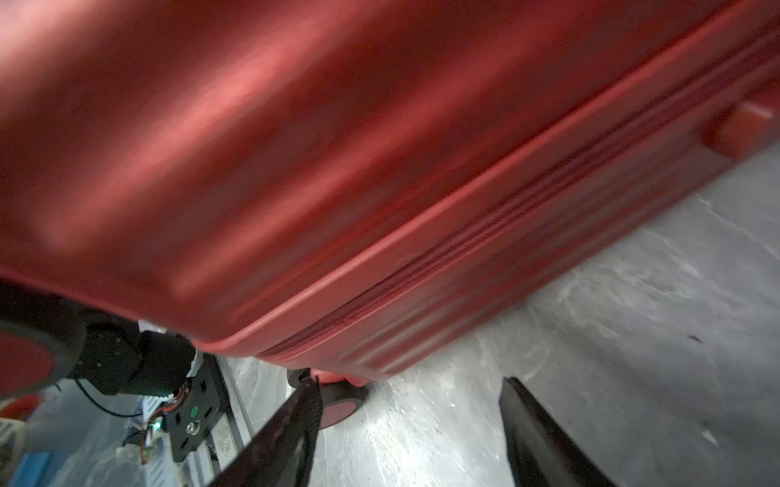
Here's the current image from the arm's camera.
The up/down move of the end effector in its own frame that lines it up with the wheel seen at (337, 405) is 11.8 cm down.
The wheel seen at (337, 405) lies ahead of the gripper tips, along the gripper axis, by 7.2 cm.
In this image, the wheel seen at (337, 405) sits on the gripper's left.
